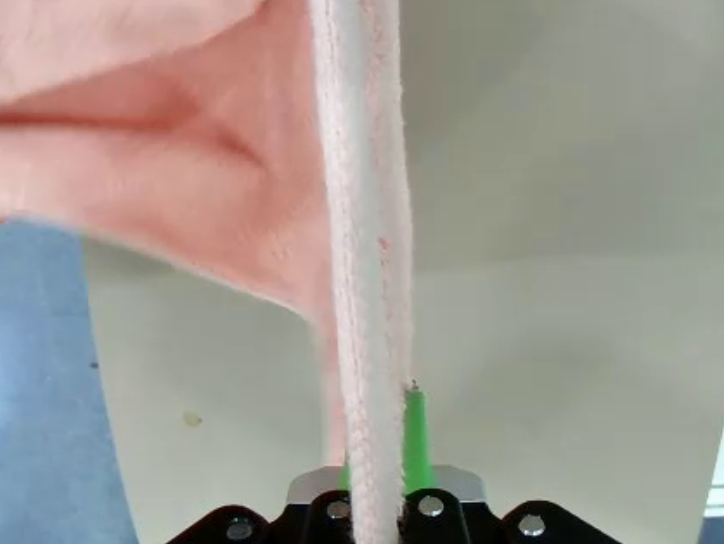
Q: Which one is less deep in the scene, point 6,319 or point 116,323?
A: point 116,323
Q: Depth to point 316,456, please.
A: about 0.570 m
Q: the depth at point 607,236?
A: about 0.467 m
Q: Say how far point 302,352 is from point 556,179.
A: about 0.260 m
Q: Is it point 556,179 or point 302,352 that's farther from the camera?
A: point 302,352
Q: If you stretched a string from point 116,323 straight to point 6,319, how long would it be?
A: about 1.436 m
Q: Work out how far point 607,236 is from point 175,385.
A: about 0.413 m
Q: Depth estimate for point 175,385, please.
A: about 0.583 m
